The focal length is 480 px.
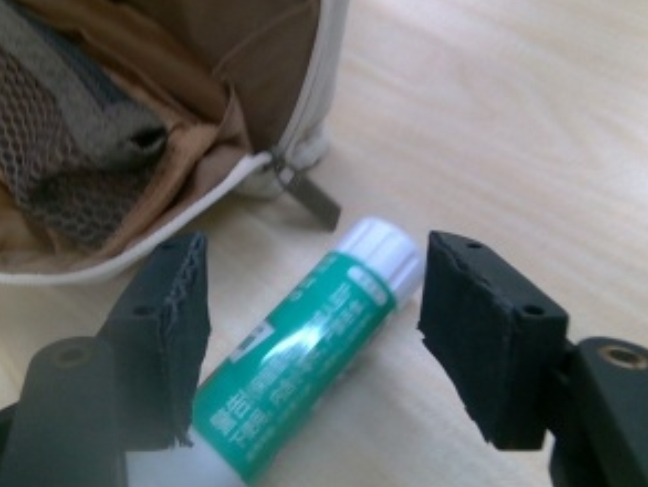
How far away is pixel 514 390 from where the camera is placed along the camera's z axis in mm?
75

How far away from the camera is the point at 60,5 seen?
0.660 feet

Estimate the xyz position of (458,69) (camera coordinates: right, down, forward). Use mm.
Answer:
(55, -72, 205)

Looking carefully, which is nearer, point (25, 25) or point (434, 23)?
point (25, 25)

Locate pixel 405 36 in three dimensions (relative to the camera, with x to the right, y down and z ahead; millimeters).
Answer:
(36, -92, 216)

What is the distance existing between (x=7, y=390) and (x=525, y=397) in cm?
13.2

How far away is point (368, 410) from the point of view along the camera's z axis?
0.434 ft

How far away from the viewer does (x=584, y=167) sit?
18.1cm

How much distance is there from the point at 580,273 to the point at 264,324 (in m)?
0.103

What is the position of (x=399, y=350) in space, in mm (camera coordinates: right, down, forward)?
(21, 31, 142)

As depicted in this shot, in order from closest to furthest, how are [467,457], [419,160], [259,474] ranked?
[259,474] → [467,457] → [419,160]

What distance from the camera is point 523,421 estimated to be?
0.254 ft

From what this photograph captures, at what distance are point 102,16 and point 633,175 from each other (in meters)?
0.217

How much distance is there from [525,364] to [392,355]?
0.227 feet

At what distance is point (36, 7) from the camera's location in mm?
205

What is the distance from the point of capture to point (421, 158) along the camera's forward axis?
0.590 feet

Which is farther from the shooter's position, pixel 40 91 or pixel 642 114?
pixel 642 114

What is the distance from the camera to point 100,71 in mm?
120

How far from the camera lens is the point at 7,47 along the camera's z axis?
0.396ft

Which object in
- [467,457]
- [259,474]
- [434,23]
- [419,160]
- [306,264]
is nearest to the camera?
[259,474]

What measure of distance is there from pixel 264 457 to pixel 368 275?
0.050 meters

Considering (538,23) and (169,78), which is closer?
(169,78)

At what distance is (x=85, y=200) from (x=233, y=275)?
0.050 meters
